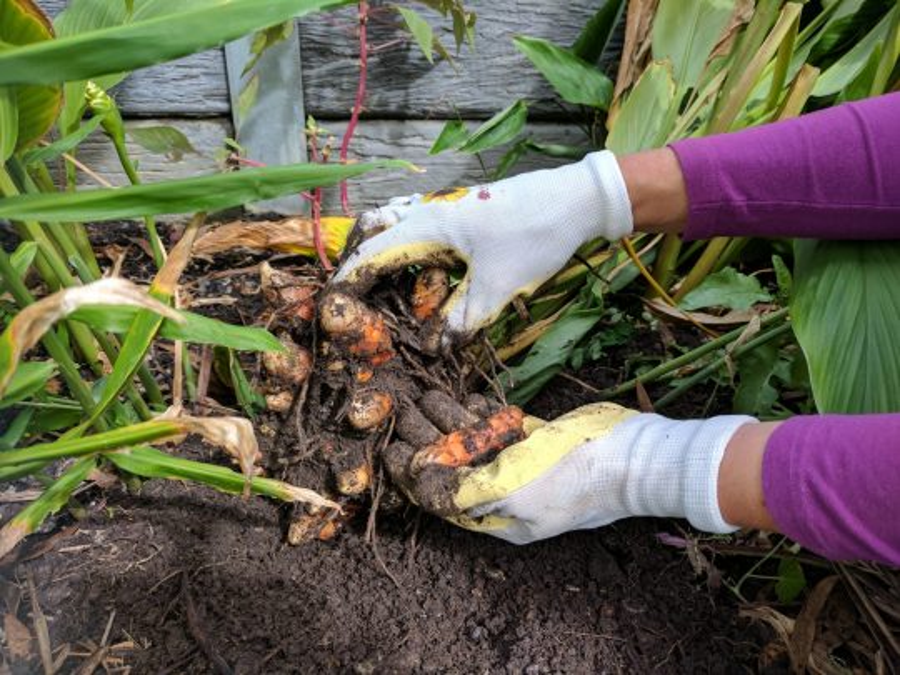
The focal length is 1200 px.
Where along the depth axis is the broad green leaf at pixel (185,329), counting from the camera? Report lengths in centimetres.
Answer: Depth: 71.0 centimetres.
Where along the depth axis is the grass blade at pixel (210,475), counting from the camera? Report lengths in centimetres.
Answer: Depth: 72.2 centimetres.
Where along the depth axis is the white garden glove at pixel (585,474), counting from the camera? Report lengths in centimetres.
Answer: Depth: 78.2 centimetres.
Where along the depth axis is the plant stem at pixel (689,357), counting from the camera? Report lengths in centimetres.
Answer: Depth: 90.4 centimetres.
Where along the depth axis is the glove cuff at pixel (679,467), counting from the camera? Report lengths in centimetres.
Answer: Depth: 75.6 centimetres.
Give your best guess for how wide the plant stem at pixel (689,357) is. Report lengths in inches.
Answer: About 0.3 inches across.
